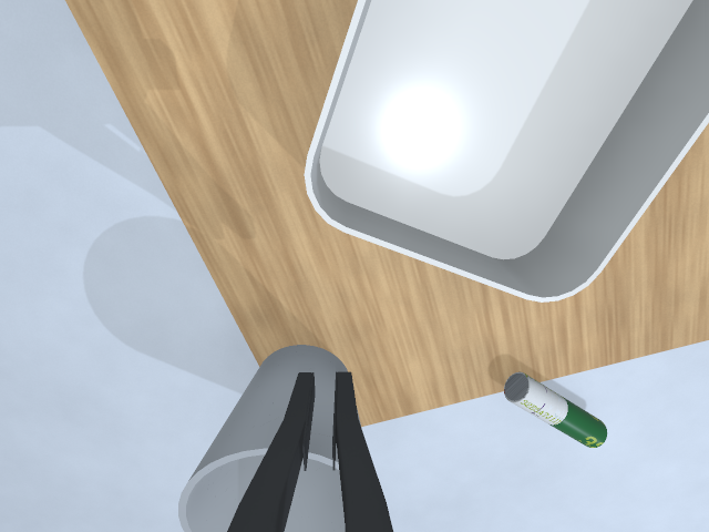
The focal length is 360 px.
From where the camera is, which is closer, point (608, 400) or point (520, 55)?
point (520, 55)

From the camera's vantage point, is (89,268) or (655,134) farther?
(89,268)

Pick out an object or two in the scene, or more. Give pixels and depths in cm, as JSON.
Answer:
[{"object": "tray", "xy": [509, 131], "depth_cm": 15.7}, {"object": "battery", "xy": [555, 410], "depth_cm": 20.2}, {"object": "cup", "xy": [255, 439], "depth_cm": 13.2}]

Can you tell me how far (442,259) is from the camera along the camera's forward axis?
0.141 metres

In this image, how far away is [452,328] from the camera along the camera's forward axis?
200 mm

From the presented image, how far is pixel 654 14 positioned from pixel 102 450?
1.219 feet

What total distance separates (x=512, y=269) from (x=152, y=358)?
0.664ft

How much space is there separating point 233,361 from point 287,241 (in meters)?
0.084

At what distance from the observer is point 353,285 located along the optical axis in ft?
0.620

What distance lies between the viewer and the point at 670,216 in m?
0.177

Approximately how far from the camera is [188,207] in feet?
0.563

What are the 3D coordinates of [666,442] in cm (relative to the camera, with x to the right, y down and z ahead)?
(20.9, 11.9, 24.1)

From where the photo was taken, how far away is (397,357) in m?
0.208

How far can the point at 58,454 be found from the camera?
237 millimetres

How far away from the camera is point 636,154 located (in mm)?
140

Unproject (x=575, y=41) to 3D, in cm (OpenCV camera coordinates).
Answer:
(8.9, -9.0, 14.4)

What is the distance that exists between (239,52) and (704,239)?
23.8cm

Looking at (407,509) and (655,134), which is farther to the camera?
(407,509)
